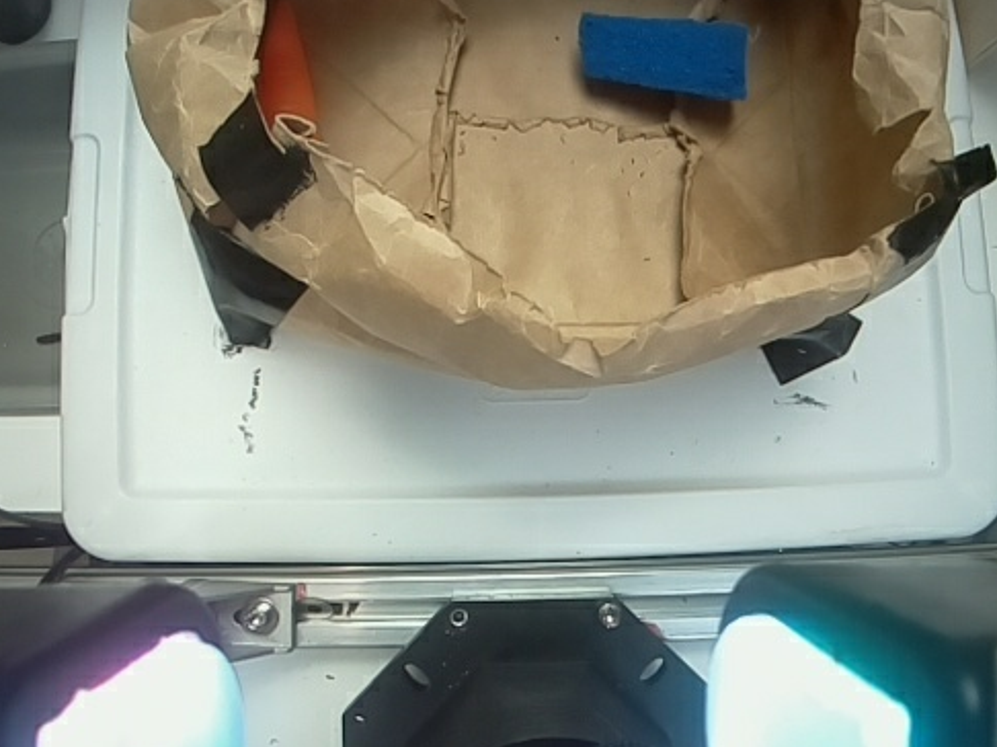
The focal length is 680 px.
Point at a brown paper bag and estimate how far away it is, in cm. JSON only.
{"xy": [499, 220], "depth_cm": 29.3}
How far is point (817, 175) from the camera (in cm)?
28.6
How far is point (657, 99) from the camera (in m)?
0.297
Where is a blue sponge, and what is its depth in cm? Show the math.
Position in the image: (671, 56)
Edge pixels: (581, 51), (745, 62)
Span in pixels = √((745 - 581)² + (62 - 51)²) = 164 px
Physical span ≈ 6.6 cm
Depth = focal length × physical span / span in pixels = 680 × 6.6 / 164 = 27.4 cm
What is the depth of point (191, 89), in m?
0.187
